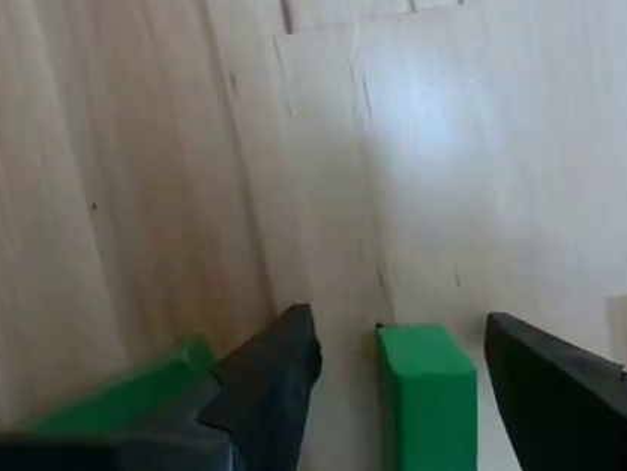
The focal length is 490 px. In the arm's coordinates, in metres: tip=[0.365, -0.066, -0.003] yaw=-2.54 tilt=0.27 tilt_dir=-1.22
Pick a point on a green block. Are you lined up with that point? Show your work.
Green block: at (428, 372)
Spot straight below the gripper: (408, 329)
Gap right in the image ≈ 0.000 m
Gap up in the image ≈ -0.001 m
Image right, in the arm's axes = (cos(yaw), sin(yaw)) = (cos(-2.54), sin(-2.54)) = (-0.824, -0.566)
Image up, in the arm's axes = (-sin(yaw), cos(yaw)) = (0.566, -0.824)
Move = gap right × image right + gap up × image up = 0.000 × (-0.824, -0.566) + (-0.001) × (0.566, -0.824) = (-0.001, 0.001) m
Goal = tip + move = (0.365, -0.066) + (-0.001, 0.001) = (0.364, -0.065) m
Distance to move = √((-0.001)² + 0.001²) = 0.001 m
Lined up (within 0.02 m)? 0.001 < 0.02, so yes
